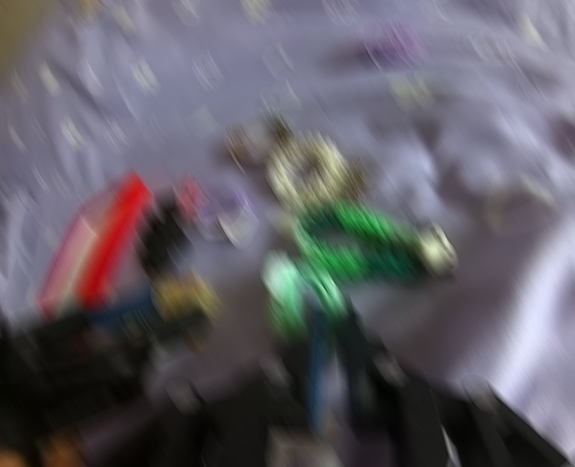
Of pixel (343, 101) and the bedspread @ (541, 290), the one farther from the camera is pixel (343, 101).
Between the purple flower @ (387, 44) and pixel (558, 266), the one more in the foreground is pixel (558, 266).
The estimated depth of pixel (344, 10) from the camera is 36.4 centimetres.
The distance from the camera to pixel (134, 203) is 35.8 centimetres.
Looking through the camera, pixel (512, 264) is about 9.0 centimetres away.
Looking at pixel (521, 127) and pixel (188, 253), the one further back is pixel (188, 253).
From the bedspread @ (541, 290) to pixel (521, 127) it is 12.1 centimetres.
